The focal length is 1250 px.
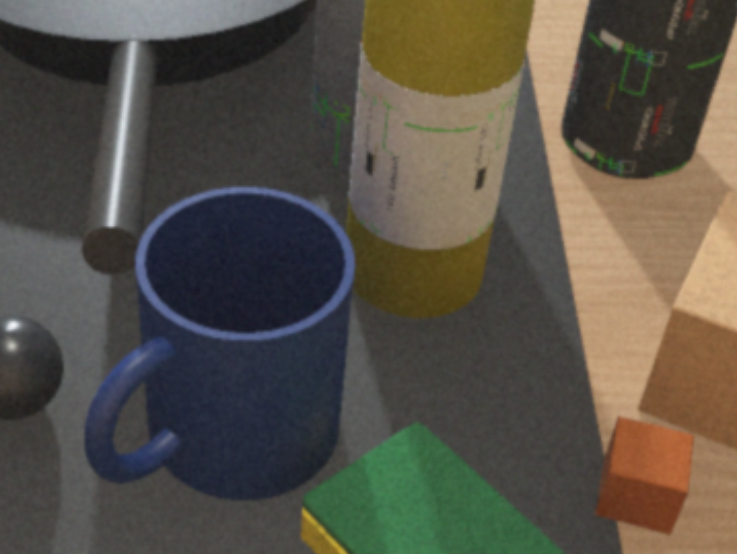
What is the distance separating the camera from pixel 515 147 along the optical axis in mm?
617

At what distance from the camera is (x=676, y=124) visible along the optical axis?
57.9cm

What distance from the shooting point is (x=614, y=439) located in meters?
0.461

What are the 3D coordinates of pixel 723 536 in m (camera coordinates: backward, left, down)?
(-0.469, -0.125, 0.092)

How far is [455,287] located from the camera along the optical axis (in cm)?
52.5

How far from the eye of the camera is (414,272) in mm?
513

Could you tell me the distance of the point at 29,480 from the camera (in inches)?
18.00

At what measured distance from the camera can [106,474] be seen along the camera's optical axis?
1.372 ft

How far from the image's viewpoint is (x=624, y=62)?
22.02 inches

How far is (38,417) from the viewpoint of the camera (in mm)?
478

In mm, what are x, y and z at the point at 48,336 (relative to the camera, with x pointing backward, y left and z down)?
(-465, 121, 23)

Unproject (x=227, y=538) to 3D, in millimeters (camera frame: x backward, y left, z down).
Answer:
(-448, 50, 93)
